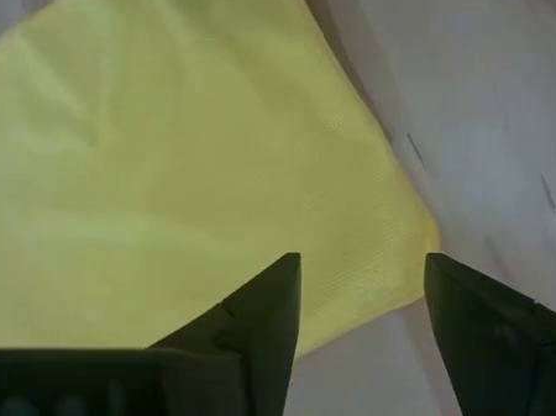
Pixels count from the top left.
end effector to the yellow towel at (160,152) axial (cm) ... 14.4
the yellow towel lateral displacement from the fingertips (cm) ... 11.2 to the left
